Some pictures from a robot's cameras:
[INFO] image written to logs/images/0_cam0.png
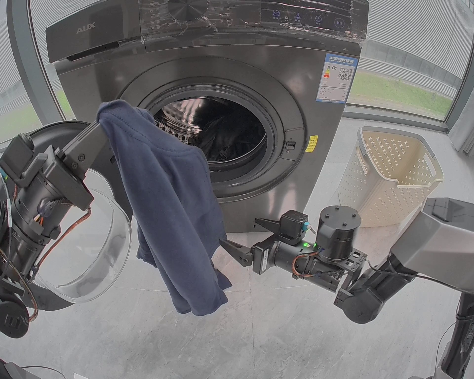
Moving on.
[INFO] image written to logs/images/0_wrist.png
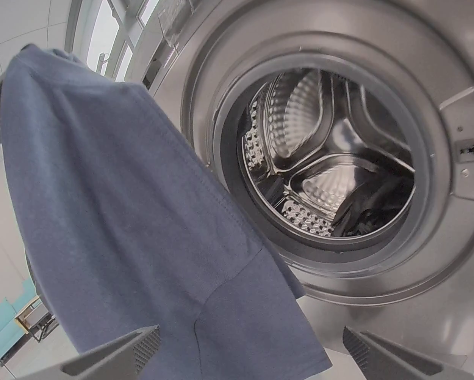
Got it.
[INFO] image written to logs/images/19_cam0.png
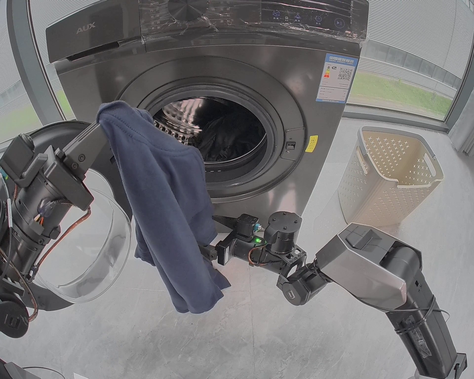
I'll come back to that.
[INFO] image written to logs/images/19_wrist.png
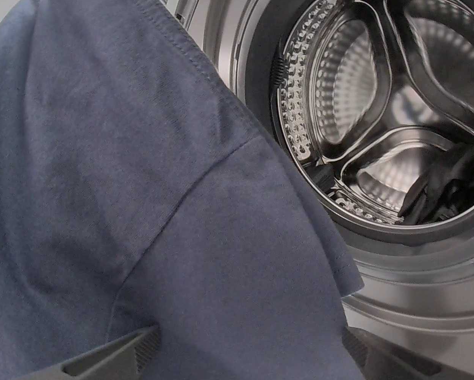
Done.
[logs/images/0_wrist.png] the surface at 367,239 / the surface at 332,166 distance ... 270 millimetres.
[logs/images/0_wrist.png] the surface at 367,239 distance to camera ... 274 millimetres.
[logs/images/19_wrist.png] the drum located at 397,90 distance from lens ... 297 millimetres.
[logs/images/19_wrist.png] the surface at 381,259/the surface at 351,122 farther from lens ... The surface at 351,122.
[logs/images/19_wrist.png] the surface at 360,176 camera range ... 437 millimetres.
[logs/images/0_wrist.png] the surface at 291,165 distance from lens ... 594 millimetres.
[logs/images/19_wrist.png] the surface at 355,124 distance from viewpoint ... 406 millimetres.
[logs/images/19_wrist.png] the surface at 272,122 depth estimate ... 299 millimetres.
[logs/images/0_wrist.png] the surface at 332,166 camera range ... 500 millimetres.
